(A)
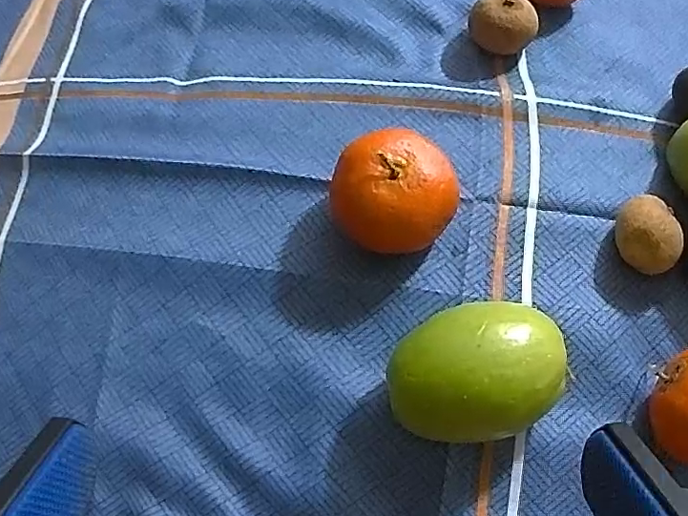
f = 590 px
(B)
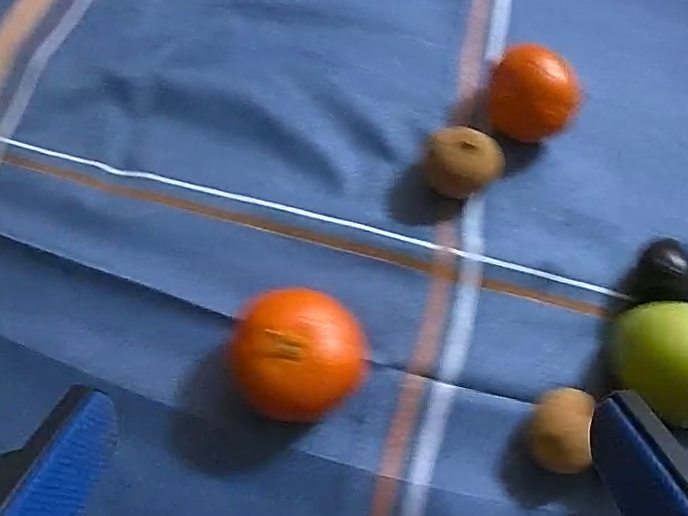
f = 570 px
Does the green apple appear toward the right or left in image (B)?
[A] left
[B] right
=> B
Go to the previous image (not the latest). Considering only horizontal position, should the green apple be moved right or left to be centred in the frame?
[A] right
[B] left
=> B
